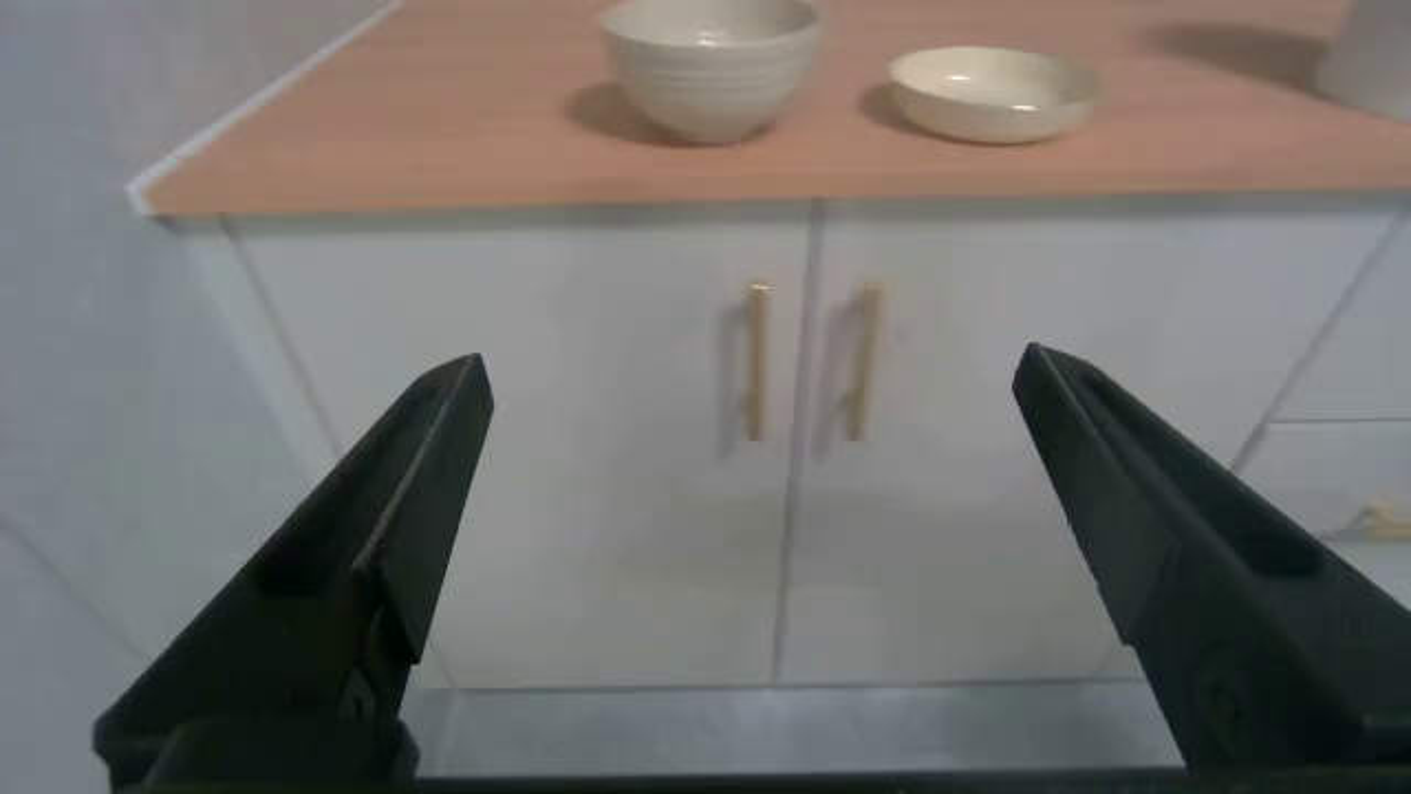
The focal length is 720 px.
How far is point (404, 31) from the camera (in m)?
0.685
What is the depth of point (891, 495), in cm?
62.5
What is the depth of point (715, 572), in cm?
70.8
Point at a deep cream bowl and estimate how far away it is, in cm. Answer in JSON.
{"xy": [711, 60], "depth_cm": 39.1}
